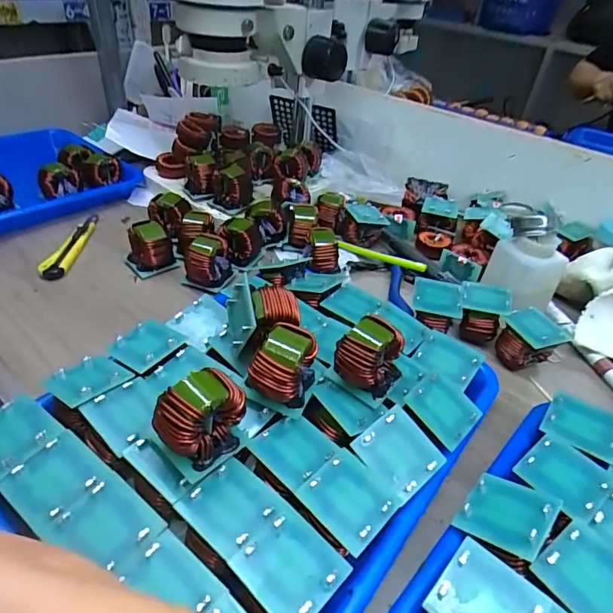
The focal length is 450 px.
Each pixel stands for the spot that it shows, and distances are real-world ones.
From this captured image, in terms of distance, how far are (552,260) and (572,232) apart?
15.7 centimetres

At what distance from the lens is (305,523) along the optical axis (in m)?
0.248

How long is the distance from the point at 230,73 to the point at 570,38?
183.5 centimetres

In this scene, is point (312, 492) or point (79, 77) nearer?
point (312, 492)

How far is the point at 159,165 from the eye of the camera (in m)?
0.640

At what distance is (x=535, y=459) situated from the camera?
0.953 feet

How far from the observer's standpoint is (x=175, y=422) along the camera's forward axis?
0.800 ft

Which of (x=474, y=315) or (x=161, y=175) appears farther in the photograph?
(x=161, y=175)

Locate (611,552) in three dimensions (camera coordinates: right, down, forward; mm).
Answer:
(170, 137, 250)

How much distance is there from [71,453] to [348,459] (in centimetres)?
16.6

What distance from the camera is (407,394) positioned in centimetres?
31.9

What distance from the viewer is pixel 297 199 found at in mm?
588

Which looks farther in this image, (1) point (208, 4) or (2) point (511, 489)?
(1) point (208, 4)

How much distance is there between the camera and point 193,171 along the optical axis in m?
0.589

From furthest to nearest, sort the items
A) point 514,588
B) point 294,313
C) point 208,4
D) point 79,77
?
point 79,77, point 208,4, point 294,313, point 514,588

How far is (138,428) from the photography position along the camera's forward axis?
0.925 ft

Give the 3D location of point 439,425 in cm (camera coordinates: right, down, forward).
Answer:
(9.2, 8.2, 31.1)

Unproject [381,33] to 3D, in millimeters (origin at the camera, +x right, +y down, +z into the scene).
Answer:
(130, -472, 780)

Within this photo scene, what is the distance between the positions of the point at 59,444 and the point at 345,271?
33.7cm

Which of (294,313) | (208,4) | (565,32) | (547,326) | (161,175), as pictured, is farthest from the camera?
(565,32)

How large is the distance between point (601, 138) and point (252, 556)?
117.4 cm

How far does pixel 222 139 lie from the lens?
0.677 meters

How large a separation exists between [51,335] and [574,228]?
23.70 inches
